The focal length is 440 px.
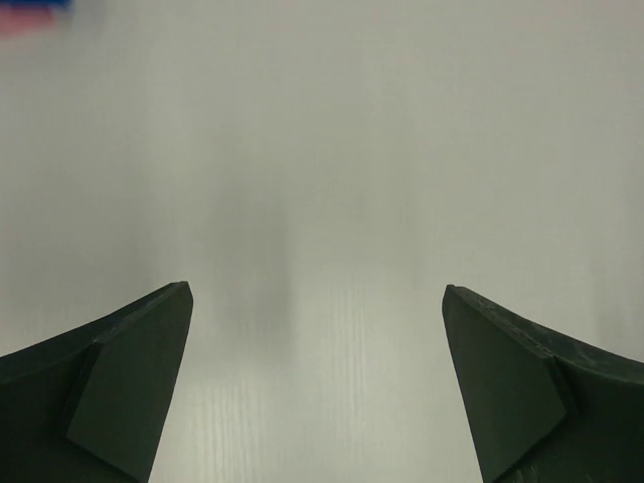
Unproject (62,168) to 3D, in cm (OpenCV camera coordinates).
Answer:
(-15.5, -4.4, 25.9)

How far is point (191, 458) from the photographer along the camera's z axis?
261 millimetres

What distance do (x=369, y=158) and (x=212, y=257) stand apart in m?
0.138

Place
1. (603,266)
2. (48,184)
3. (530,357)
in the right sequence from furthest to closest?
(603,266) → (48,184) → (530,357)

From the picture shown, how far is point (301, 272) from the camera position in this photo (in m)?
0.299

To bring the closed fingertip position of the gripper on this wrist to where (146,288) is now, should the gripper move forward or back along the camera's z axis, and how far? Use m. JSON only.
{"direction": "forward", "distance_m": 0.116}

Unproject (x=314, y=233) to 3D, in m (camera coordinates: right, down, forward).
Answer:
(-0.005, -0.005, 0.306)

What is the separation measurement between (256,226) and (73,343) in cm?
20.3

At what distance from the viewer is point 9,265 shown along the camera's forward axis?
24.3 cm

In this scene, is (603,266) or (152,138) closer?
(152,138)

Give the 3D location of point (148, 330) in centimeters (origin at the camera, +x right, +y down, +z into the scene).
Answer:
(-4.5, 2.3, 11.4)

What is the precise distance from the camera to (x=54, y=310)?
0.248 metres

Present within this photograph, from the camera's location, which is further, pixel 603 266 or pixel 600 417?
pixel 603 266

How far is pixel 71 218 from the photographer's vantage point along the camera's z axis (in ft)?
0.842

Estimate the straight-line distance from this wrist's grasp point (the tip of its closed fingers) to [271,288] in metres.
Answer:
0.145

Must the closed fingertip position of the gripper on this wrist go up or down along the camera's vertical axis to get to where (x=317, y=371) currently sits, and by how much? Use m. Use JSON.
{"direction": "down", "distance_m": 0.069}

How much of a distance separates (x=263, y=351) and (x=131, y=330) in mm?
187

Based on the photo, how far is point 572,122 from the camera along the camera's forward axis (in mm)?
410

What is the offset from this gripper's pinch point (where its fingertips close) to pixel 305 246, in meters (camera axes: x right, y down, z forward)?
(-0.009, -0.015, 0.154)

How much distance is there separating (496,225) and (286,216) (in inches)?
7.13

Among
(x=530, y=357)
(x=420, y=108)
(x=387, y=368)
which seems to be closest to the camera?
(x=530, y=357)

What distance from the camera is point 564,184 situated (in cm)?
39.5

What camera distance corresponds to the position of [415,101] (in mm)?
352

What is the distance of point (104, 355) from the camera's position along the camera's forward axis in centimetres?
9.1

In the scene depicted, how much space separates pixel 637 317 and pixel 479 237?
19.1 centimetres

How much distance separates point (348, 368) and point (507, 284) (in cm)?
15.5

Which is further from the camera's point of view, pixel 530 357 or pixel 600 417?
pixel 530 357
